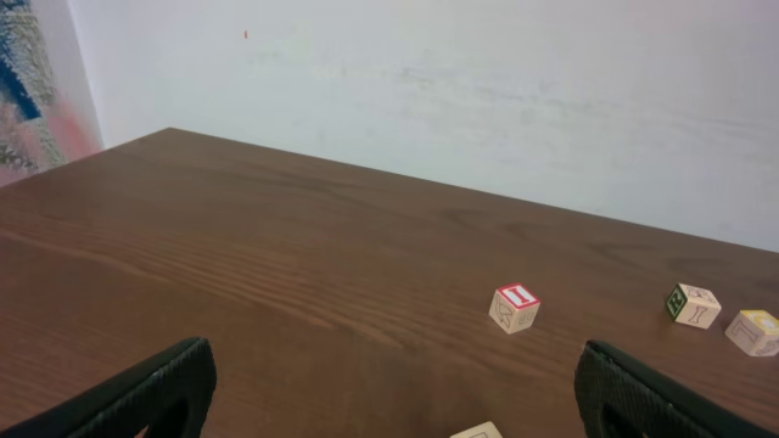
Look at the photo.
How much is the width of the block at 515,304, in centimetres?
4 centimetres
